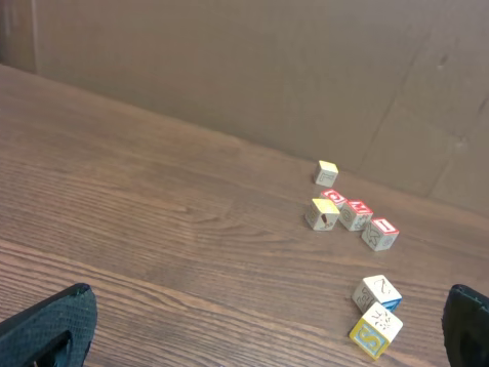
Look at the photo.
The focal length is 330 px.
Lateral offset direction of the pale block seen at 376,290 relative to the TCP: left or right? Right.
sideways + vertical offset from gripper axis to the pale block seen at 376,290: Right 110 mm / down 164 mm.
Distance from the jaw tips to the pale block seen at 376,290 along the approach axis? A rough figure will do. 176 mm.
